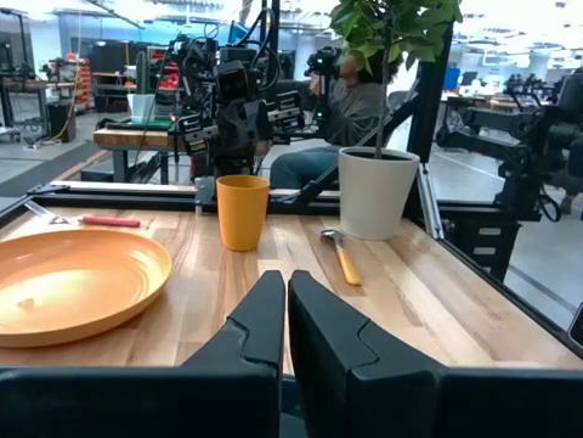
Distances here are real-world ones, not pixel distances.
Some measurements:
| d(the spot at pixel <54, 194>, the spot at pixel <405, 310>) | 26 in |
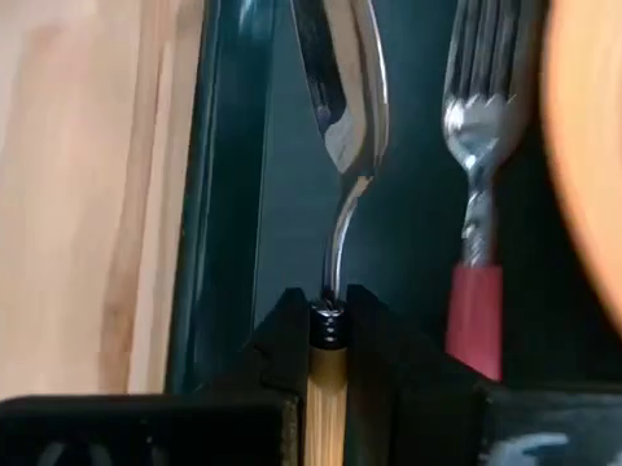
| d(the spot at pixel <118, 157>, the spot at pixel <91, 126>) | 1 in |
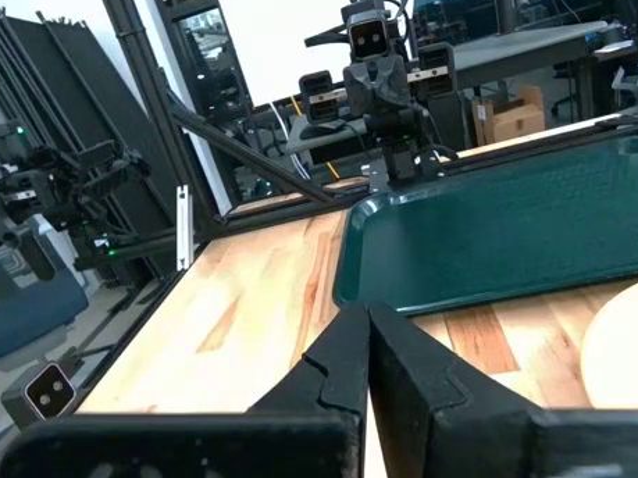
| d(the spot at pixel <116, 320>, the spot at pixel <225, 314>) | 91 in |
